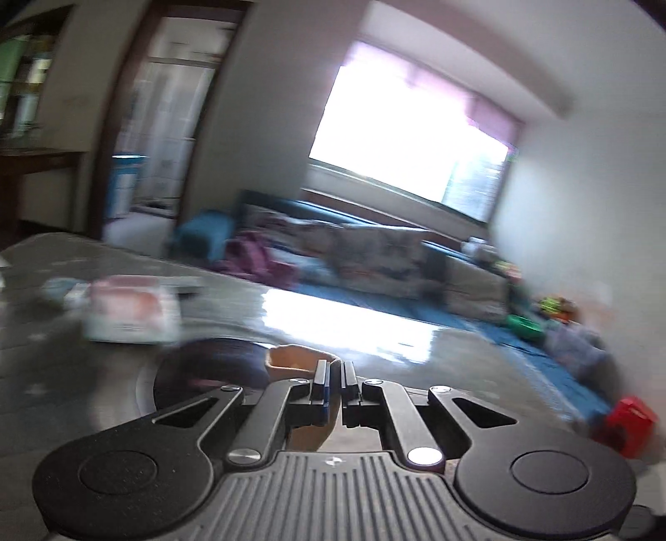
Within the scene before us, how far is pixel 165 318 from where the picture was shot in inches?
13.40

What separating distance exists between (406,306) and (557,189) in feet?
6.341

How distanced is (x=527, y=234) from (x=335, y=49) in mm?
2337

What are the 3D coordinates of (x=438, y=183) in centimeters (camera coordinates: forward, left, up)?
(290.5, -106.3, 114.4)

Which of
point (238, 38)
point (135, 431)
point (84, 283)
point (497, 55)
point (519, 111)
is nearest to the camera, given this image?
point (135, 431)

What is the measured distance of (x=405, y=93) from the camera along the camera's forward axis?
8.123 feet

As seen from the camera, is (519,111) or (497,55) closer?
(497,55)

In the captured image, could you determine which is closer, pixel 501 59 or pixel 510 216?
pixel 501 59

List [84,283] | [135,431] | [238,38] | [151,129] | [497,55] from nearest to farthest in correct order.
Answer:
[135,431] → [84,283] → [238,38] → [497,55] → [151,129]

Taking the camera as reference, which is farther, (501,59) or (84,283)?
(501,59)

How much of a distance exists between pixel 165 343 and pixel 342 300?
131.8cm

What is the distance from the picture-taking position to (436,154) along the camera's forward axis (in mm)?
2781

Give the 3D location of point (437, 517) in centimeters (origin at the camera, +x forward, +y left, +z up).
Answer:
(4.4, -1.9, -4.1)

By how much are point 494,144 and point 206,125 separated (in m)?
2.893

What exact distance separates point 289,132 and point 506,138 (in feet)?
8.052

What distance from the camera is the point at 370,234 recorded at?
1.970 metres

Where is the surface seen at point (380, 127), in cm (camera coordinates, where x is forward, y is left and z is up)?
(260.5, -42.8, 158.8)

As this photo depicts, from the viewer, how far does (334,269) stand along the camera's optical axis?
1920 mm

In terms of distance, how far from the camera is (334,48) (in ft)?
5.332

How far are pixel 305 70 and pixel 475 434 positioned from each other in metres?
2.246

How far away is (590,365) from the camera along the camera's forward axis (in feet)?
4.735

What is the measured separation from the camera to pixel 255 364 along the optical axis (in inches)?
15.85

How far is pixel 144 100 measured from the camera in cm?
290.6
